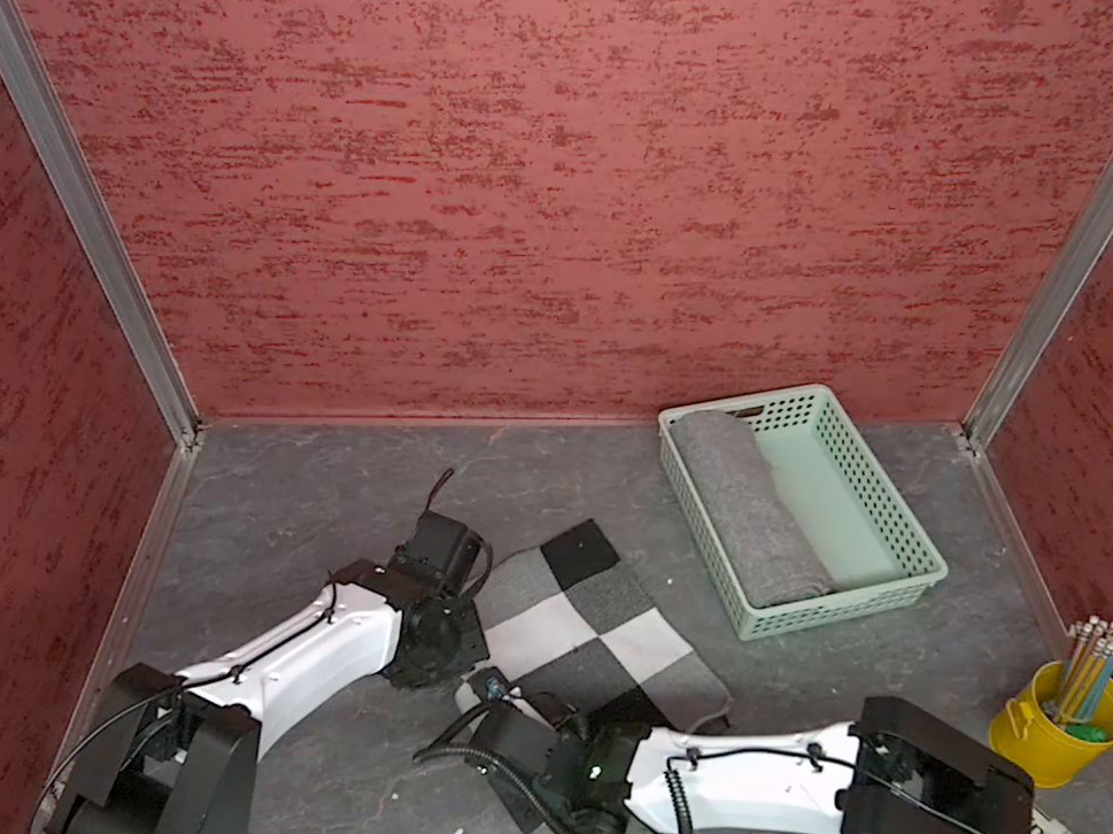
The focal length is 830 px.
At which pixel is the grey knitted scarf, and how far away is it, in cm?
(726, 455), 108.8 cm
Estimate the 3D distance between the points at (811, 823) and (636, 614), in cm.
51.2
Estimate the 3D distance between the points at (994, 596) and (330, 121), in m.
0.978
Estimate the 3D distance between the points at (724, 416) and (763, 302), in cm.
15.8
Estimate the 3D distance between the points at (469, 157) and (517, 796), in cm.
68.2
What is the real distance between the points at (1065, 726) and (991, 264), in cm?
57.6
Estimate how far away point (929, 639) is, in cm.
101.4
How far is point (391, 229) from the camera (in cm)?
100.8
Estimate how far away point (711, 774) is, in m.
0.566
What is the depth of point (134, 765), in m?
0.506
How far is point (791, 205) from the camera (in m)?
0.988
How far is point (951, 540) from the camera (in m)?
1.110
